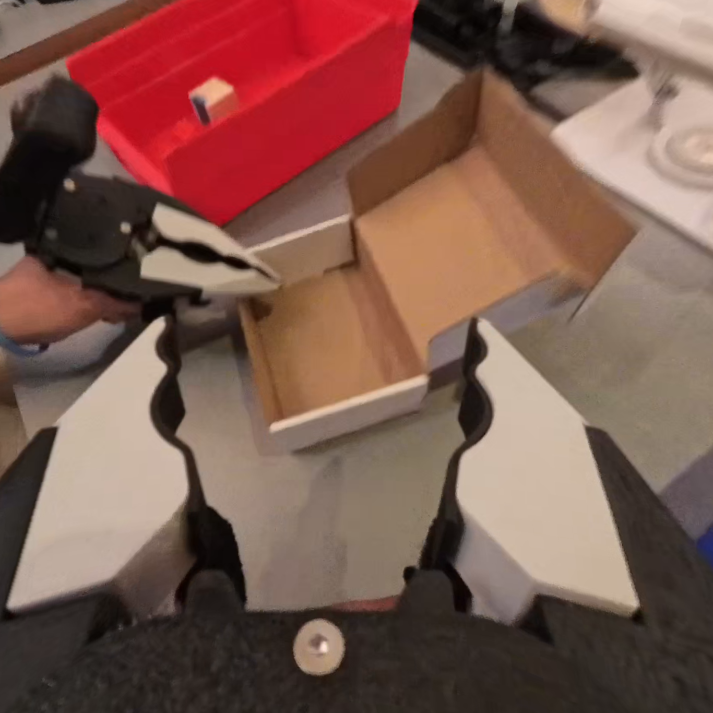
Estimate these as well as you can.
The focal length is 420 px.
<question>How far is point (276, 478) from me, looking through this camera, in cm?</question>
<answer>29.7 centimeters</answer>
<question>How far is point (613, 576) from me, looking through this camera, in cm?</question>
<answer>6.4 centimeters</answer>
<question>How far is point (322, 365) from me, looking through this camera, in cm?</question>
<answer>33.5 centimeters</answer>
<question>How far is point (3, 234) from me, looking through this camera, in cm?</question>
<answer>23.4 centimeters</answer>
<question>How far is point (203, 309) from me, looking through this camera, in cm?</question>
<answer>37.1 centimeters</answer>
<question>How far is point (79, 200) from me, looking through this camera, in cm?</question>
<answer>25.8 centimeters</answer>
